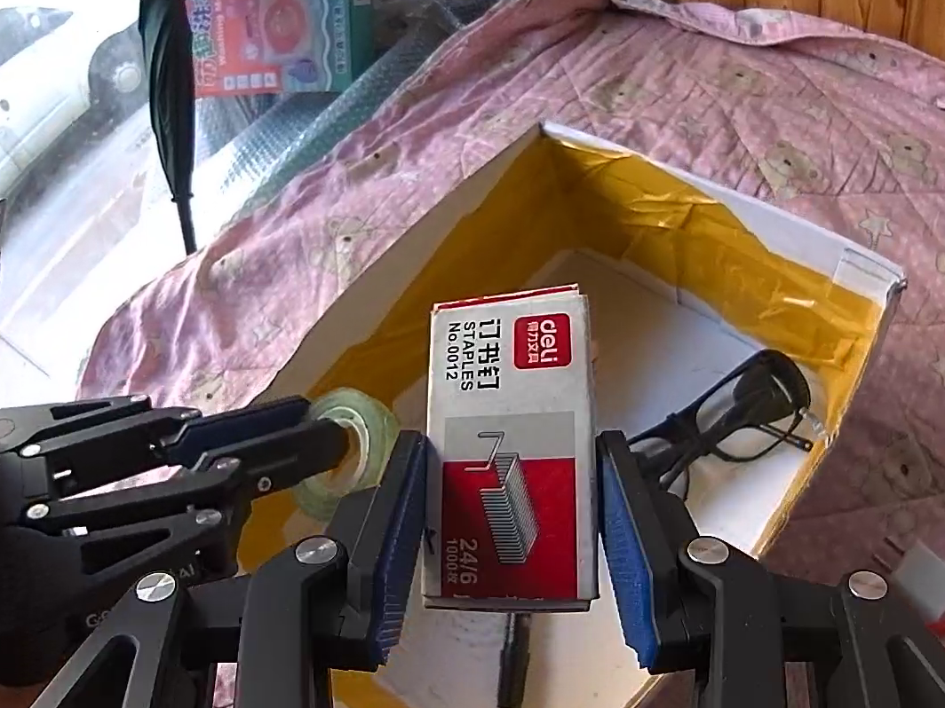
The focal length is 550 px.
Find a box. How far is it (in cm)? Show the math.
Location: (510, 431)
Endpoints: (431, 446), (593, 448)
Span in pixels = √((593 - 431)² + (448 - 446)²) = 162 px
Physical span ≈ 3.5 cm
Distance from the camera = focal length · physical span / span in pixels = 550 · 3.5 / 162 = 11.9 cm
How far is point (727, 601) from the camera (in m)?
0.066
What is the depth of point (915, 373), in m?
0.278
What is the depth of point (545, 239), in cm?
37.4
